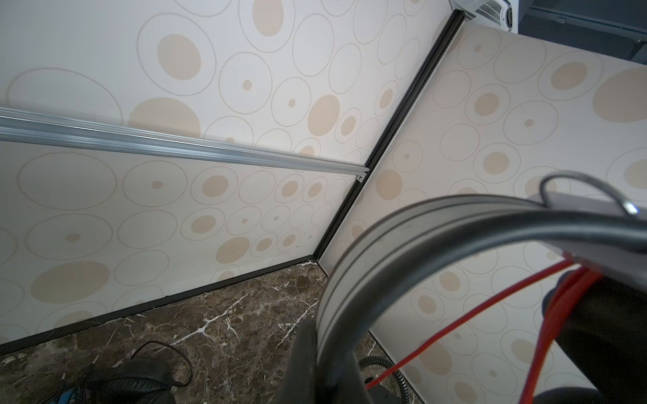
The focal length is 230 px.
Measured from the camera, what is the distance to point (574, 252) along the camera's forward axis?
65 millimetres

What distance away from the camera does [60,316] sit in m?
0.47

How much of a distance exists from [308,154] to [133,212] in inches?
16.36

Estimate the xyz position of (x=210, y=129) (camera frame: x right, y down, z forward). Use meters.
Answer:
(-0.212, -0.130, 0.435)

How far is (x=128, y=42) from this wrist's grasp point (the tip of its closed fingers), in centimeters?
41.1

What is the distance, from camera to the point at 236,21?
0.36 m

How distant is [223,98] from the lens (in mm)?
416

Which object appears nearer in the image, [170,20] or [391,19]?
[170,20]

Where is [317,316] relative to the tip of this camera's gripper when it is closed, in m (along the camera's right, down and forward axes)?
(0.000, -0.011, -0.011)

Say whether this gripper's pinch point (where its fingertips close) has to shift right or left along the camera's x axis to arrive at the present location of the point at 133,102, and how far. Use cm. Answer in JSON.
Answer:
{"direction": "left", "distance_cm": 28.1}

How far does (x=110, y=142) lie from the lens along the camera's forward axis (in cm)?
32.7

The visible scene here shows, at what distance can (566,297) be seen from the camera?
10.5 centimetres

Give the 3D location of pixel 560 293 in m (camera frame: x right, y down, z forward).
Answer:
(0.116, 0.041, 0.109)

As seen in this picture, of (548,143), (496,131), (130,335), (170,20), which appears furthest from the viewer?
(496,131)

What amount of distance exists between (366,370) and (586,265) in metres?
0.76

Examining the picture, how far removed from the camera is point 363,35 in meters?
0.52

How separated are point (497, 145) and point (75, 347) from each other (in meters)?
1.07

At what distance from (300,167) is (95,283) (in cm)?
50.8

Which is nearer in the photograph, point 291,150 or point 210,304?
point 291,150

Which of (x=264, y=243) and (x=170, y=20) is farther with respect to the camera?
(x=264, y=243)

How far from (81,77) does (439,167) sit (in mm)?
814

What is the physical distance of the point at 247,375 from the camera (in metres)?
0.54

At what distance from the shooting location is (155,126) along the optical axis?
14.83 inches

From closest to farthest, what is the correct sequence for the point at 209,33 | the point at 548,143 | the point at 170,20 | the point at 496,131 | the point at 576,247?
the point at 576,247
the point at 170,20
the point at 209,33
the point at 548,143
the point at 496,131

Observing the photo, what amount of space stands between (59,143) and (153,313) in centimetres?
42.3

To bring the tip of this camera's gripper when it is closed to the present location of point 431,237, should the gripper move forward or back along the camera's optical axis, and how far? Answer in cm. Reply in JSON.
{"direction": "back", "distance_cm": 3.5}

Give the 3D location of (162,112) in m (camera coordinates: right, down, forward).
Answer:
(-0.260, -0.137, 0.371)
